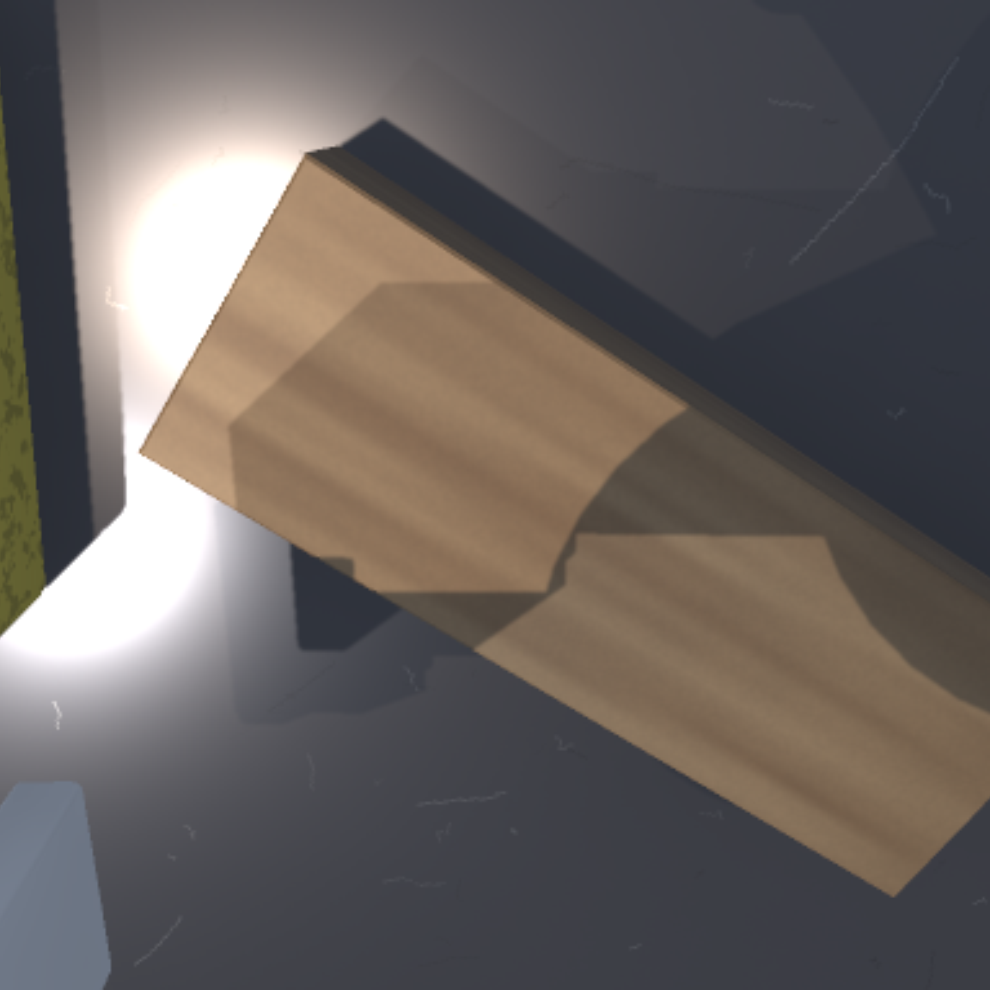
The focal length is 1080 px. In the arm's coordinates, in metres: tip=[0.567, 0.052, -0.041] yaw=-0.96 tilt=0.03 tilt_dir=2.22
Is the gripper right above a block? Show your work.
Block: at (607, 527)
Spot straight below the gripper: (583, 680)
Gap right in the picture ≈ 0.001 m
Gap up in the picture ≈ 0.029 m
Picture right, in the arm's axes = (cos(yaw), sin(yaw)) = (cos(-0.96), sin(-0.96)) = (0.574, -0.819)
Picture up, in the arm's axes = (-sin(yaw), cos(yaw)) = (0.819, 0.574)
Move = gap right × picture right + gap up × picture up = 0.001 × (0.574, -0.819) + 0.029 × (0.819, 0.574) = (0.024, 0.016) m
Goal = tip + move = (0.567, 0.052) + (0.024, 0.016) = (0.591, 0.068) m
Length of the move = √(0.024² + 0.016²) = 0.029 m
Lined up (within 0.02 m)? 0.029 ≥ 0.02, so no
